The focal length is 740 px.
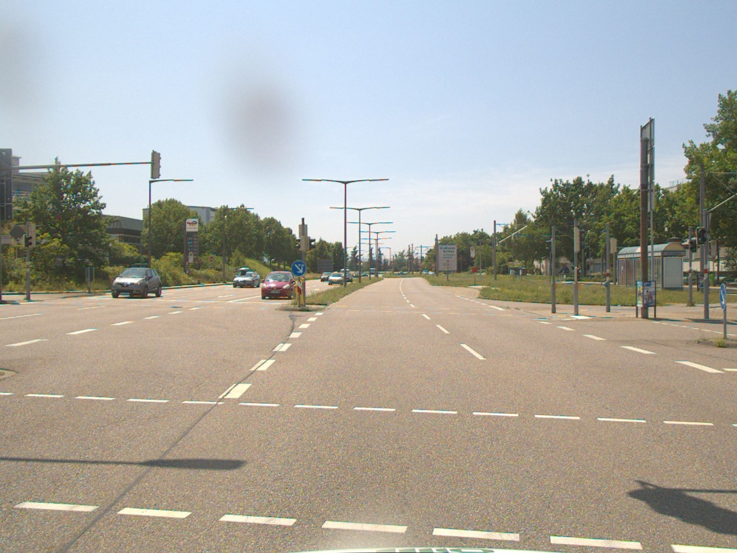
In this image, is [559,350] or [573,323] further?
[573,323]

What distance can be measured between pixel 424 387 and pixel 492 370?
2170 mm

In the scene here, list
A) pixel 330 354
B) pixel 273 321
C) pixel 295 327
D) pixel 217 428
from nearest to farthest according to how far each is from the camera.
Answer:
pixel 217 428 → pixel 330 354 → pixel 295 327 → pixel 273 321

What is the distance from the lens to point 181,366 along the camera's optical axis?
1220cm

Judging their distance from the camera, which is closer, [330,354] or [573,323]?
[330,354]

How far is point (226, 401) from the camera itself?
8953mm

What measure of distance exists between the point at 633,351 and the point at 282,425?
968 cm

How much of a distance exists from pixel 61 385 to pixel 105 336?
7.65m

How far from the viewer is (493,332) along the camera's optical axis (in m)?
19.8

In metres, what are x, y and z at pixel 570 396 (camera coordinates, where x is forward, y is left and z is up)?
(9.39, -2.58, -1.45)

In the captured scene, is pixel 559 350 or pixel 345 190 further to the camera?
pixel 345 190

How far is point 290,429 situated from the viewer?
7.38 m

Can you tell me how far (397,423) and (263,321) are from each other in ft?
52.6

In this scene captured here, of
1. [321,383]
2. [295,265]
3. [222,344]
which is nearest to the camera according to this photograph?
[321,383]

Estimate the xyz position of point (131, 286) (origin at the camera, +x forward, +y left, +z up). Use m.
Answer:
(39.78, 12.48, -0.52)

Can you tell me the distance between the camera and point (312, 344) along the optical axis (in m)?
16.2

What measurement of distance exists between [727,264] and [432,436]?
76975 millimetres

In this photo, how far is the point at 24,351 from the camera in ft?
45.8

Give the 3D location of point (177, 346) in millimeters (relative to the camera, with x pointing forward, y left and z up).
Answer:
(15370, 3898, -1368)

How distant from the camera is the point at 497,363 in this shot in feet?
41.8

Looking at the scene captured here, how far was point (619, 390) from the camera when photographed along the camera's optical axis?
32.2ft

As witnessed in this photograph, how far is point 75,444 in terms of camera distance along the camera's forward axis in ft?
22.1

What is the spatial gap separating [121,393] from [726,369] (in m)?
9.34
